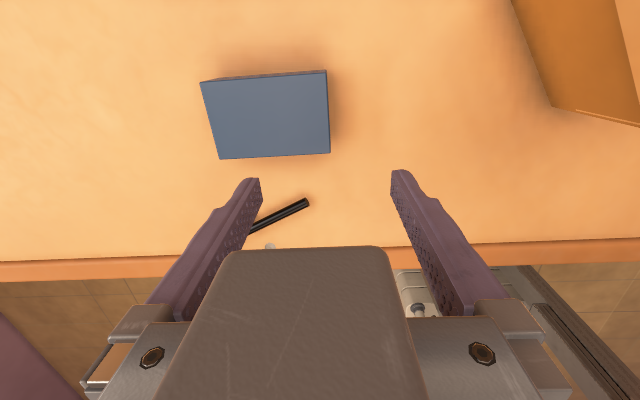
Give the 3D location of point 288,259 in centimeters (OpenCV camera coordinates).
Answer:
(-0.6, 1.1, 4.8)

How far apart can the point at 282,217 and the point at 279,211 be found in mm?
11

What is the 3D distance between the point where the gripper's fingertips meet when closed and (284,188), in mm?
256

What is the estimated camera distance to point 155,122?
14.72 inches

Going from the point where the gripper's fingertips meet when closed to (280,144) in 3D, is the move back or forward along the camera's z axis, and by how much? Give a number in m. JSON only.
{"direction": "forward", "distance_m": 0.154}

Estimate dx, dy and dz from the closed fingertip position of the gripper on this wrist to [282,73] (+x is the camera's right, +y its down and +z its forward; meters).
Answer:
(-0.048, -0.143, 0.153)

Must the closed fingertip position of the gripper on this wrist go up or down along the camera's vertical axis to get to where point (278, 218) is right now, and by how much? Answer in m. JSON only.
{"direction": "down", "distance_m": 0.038}

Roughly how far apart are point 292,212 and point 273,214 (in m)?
0.033

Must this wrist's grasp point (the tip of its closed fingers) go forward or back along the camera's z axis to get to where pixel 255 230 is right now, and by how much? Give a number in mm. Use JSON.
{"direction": "forward", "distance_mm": 270}

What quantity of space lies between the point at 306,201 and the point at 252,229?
103mm

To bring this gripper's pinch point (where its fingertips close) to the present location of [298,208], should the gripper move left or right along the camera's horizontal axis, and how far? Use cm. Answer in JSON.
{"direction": "left", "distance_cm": 3.7}

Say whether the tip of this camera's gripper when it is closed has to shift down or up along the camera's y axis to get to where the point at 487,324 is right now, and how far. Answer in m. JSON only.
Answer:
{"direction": "down", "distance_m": 0.036}

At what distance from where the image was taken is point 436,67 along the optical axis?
13.04 inches

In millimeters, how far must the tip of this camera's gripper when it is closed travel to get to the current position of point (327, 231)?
293

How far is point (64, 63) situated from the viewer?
34.1 cm

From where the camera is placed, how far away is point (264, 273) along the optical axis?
4.5cm

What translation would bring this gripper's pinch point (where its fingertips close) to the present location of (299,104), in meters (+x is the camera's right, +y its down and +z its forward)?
(-0.026, -0.098, 0.131)

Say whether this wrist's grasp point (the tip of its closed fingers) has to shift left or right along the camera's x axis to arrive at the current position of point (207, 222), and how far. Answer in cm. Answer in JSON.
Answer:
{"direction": "left", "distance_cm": 5.5}

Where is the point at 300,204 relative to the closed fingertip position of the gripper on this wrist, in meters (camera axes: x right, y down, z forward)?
(-0.033, 0.016, 0.245)

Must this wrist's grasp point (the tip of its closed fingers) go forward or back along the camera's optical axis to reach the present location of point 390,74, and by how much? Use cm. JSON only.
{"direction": "forward", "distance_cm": 16.8}
